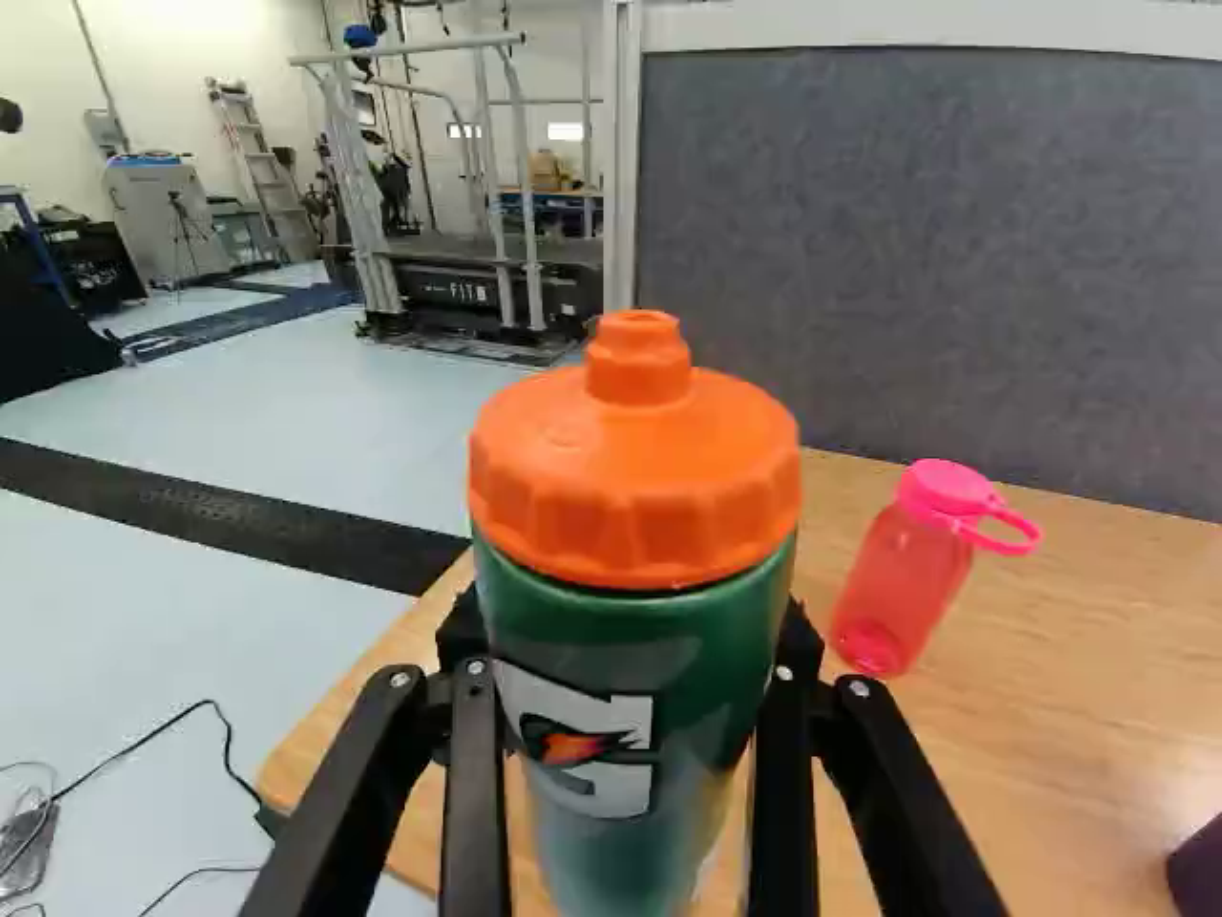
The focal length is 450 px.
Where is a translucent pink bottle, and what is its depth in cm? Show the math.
Pixel: (894, 581)
Edge pixels: (832, 646), (991, 487)
Span in pixels = √((991 − 832)² + (646 − 487)²) = 225 px
Real span ≈ 17.4 cm
Depth = focal length × real span / span in pixels = 450 × 17.4 / 225 = 34.8 cm
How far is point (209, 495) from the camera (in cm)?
175.1
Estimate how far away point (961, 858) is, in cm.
8.2
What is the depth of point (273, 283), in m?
4.888
